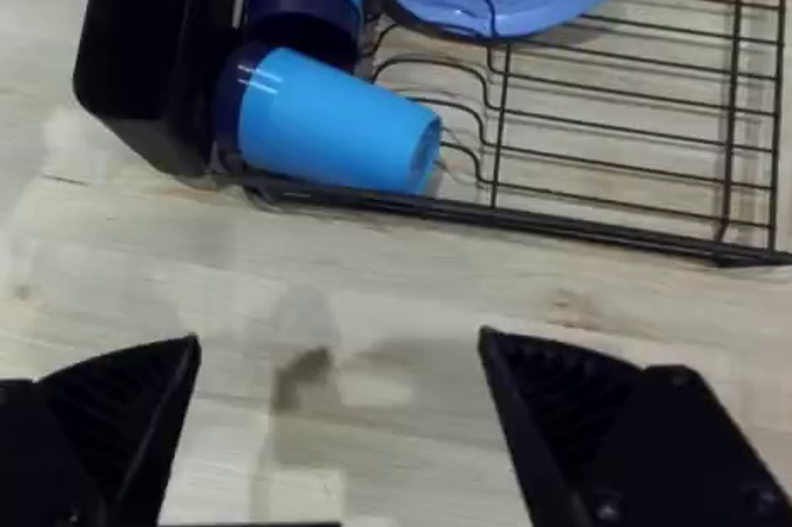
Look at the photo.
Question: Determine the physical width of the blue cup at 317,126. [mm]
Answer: 64 millimetres

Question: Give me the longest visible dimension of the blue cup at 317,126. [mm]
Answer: 131 millimetres

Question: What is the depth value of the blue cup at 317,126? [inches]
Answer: 13.6 inches

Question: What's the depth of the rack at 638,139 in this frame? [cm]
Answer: 44.9 centimetres

